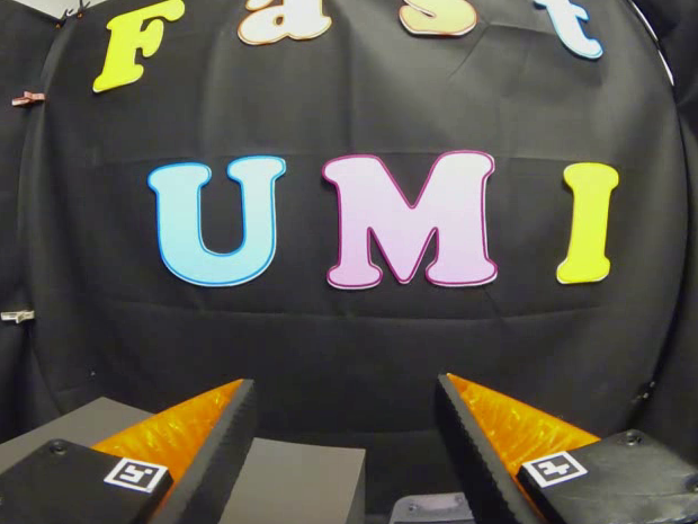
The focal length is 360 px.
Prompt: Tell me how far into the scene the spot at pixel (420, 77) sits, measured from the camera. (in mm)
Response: I'd say 627 mm.

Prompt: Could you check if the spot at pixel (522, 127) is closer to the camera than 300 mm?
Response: no

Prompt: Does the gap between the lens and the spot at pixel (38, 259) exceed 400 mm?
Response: yes

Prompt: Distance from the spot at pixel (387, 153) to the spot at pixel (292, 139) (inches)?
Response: approx 7.5 in

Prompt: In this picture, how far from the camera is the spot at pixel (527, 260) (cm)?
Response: 66.8 cm.

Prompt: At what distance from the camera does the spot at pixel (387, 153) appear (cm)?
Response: It's 65.6 cm away.

